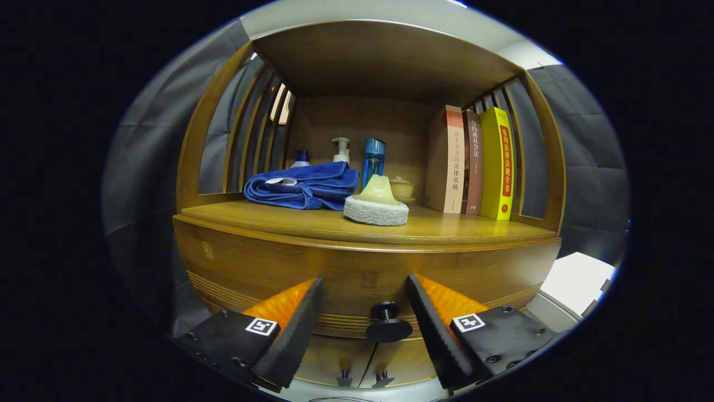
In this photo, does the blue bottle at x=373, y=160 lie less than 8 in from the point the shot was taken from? no
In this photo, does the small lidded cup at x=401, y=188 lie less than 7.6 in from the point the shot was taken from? no
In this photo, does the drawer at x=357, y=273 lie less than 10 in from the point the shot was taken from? yes
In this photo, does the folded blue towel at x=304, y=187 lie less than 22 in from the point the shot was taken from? yes
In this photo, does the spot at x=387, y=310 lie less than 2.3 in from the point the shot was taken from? no
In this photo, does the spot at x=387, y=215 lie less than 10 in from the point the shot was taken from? yes
